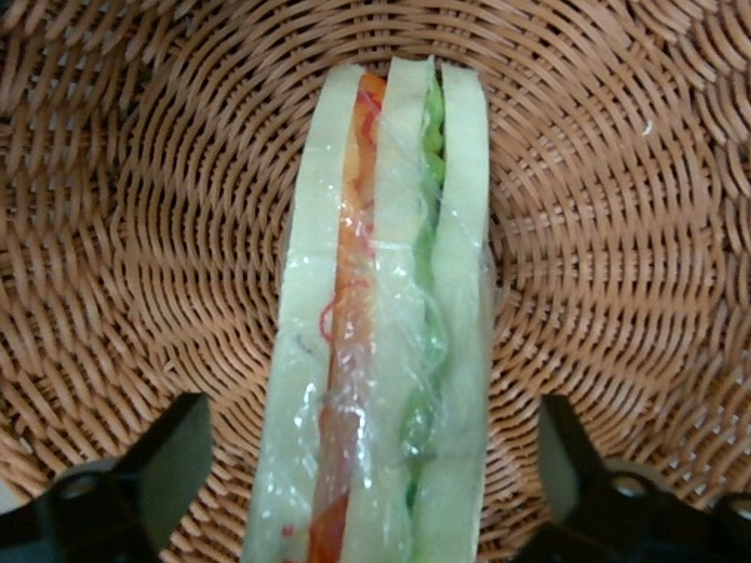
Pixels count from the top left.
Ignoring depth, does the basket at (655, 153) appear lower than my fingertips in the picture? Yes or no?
No.

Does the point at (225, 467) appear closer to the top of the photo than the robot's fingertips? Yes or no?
No.

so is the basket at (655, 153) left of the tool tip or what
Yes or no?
No

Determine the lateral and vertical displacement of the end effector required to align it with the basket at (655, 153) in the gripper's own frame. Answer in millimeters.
It's 88 millimeters right and 69 millimeters up in the gripper's frame.

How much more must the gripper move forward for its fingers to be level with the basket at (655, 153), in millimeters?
33 millimeters forward.

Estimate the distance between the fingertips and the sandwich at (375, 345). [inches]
That's about 1.8 inches.

